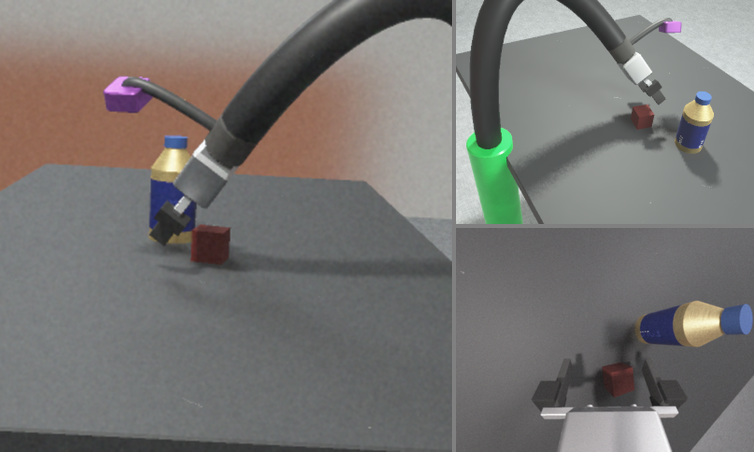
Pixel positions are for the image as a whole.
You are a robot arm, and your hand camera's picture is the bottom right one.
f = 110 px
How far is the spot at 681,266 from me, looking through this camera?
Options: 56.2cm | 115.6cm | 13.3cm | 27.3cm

27.3cm

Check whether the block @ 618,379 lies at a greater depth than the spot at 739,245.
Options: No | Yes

No

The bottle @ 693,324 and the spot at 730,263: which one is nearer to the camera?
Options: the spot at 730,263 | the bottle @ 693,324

the bottle @ 693,324

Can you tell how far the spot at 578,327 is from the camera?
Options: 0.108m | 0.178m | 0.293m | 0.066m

0.178m

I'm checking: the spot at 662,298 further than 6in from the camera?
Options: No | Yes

Yes

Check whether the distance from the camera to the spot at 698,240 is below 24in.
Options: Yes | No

Yes

